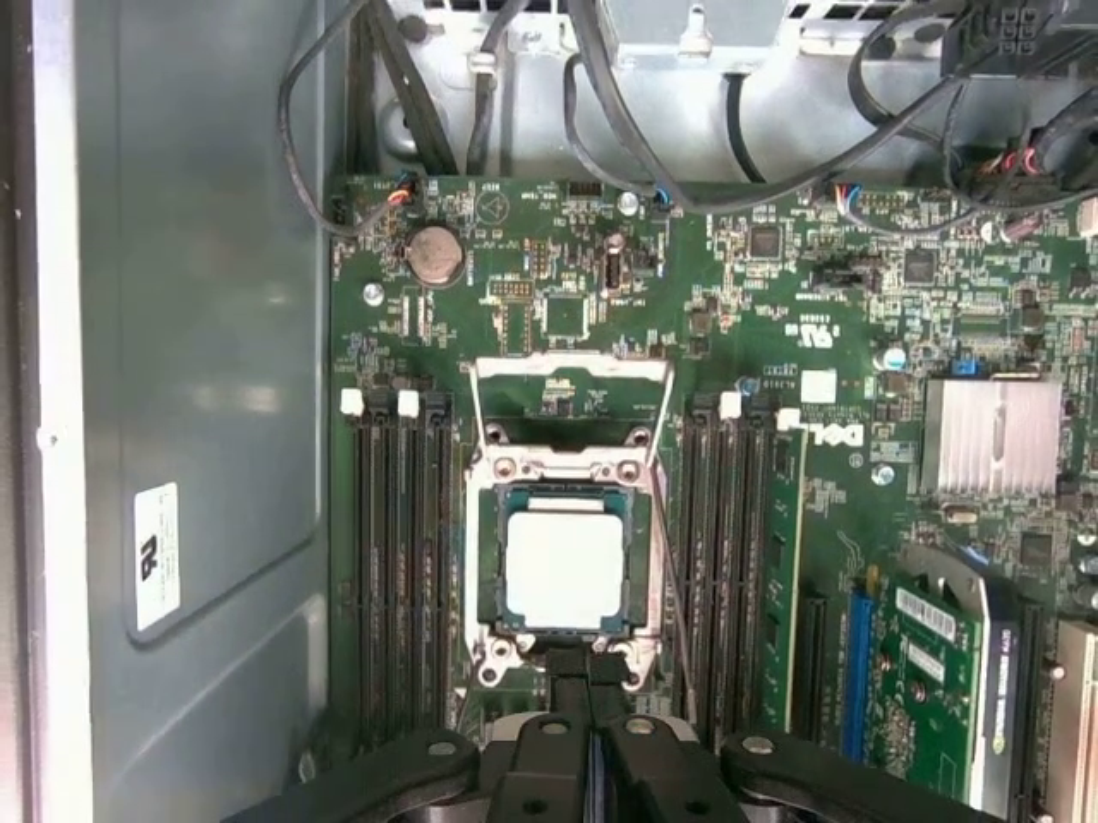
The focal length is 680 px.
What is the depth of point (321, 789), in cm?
9.4
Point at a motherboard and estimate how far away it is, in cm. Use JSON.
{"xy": [767, 455], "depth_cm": 25.4}
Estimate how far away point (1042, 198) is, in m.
0.249
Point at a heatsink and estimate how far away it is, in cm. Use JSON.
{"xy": [992, 429], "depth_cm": 24.8}
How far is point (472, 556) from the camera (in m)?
0.263
